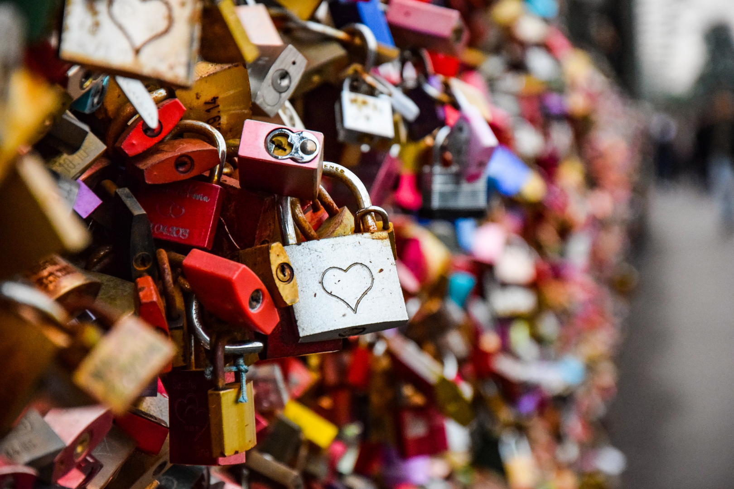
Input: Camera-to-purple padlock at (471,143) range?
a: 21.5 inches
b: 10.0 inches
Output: a: 21.5 inches
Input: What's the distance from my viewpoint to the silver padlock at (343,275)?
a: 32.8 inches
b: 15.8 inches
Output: b: 15.8 inches
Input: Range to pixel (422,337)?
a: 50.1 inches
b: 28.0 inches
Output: b: 28.0 inches
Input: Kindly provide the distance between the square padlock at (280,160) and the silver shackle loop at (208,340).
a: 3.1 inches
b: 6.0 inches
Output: a: 3.1 inches
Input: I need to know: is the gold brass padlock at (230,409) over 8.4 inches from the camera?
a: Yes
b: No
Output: a: Yes
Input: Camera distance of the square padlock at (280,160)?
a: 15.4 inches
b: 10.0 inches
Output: a: 15.4 inches
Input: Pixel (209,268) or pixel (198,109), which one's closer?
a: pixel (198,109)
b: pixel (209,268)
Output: b: pixel (209,268)
